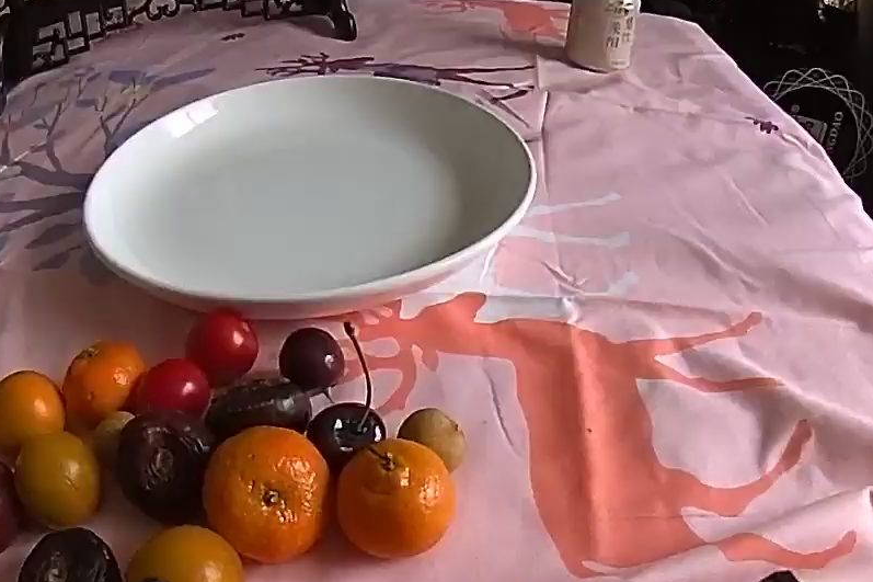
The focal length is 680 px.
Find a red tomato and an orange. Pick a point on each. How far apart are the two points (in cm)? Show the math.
Red tomato: at (172, 383), depth ≈ 24.9 cm
Orange: at (263, 492), depth ≈ 20.6 cm
Gap across the image ≈ 6.3 cm
Depth gap = 24.9 − 20.6 = 4.3 cm
Total distance = √(gap across the image² + depth gap²) = √(6.3² + 4.3²) = 7.6 cm
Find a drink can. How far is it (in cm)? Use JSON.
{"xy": [604, 2], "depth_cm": 53.5}
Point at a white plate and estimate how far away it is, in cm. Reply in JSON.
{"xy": [330, 195], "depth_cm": 38.0}
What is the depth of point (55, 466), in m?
0.209
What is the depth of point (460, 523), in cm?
24.2
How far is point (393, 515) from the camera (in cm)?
21.2
